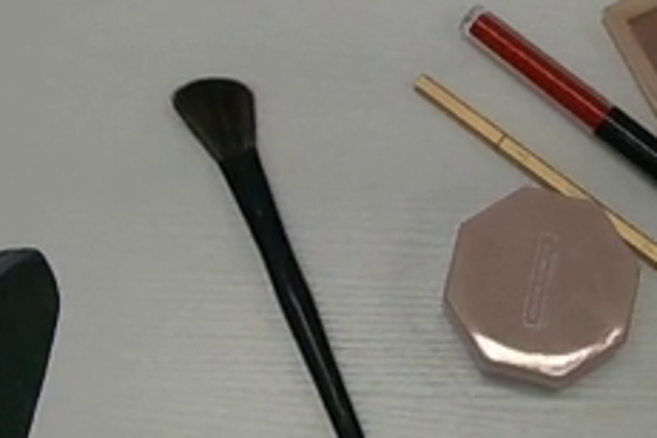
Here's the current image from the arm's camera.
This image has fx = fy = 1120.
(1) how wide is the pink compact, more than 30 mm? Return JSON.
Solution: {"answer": true}
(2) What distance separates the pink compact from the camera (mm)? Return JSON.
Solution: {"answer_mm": 371}
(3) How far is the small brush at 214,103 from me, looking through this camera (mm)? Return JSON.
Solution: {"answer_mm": 413}
